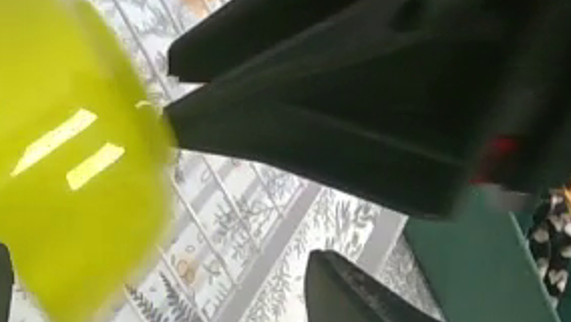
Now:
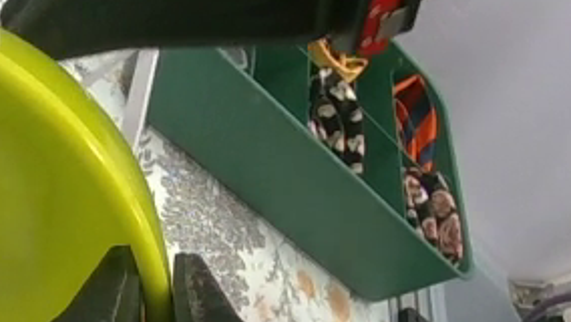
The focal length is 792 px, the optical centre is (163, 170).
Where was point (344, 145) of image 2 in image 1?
[545, 275]
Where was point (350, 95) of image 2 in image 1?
[569, 230]
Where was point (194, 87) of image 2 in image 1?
hidden
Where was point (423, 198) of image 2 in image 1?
out of view
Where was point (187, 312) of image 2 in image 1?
on the gripper
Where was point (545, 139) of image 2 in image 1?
out of view
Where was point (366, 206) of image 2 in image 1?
out of view
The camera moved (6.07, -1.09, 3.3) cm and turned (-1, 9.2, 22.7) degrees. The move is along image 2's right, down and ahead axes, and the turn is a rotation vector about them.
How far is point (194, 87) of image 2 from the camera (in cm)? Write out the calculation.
Same point in image 1: hidden, so can't triangulate
Depth by eye: about 49.6 cm
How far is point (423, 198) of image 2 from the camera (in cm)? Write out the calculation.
Same point in image 1: out of view, so can't triangulate
Depth by eye: about 64.6 cm
